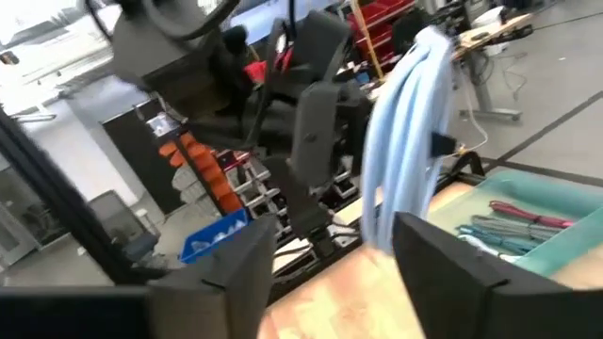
[request] The point at <131, 26> is how far from the camera in mm?
[reply] I'd estimate 188 mm.
[request] Q: distance between the point at <382, 139> and the point at <131, 26> in mm?
[reply] It comes to 178 mm.
[request] Work out which of the point at <510, 97> and the point at <382, 139> is closer to the camera.
[reply] It's the point at <382, 139>.
[request] Estimate the distance that separates the point at <598, 166> and the point at <140, 43>. Use mm.
[reply] That's roughly 2635 mm.
